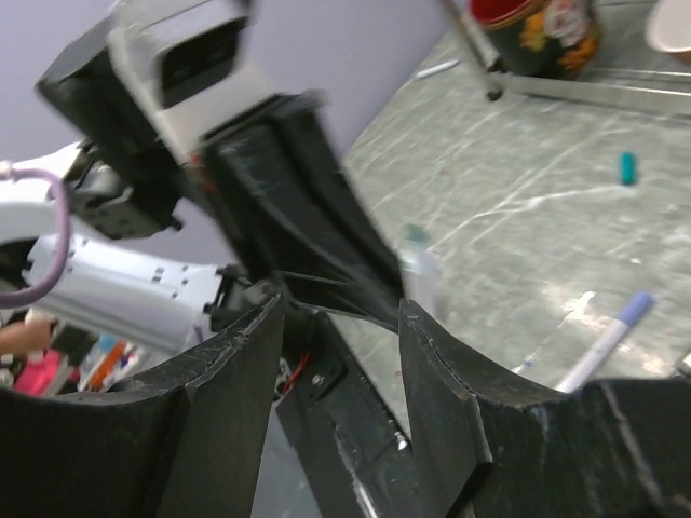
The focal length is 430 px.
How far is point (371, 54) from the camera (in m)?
0.728
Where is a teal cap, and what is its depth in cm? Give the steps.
Pixel: (626, 166)
Endpoints: (628, 152), (628, 185)
Size in pixels = 185 - 152 = 33 px
Physical size ≈ 3.2 cm
Depth = focal length × physical size / size in pixels = 430 × 3.2 / 33 = 41.7 cm
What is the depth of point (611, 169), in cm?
40.6
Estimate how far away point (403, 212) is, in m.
0.579
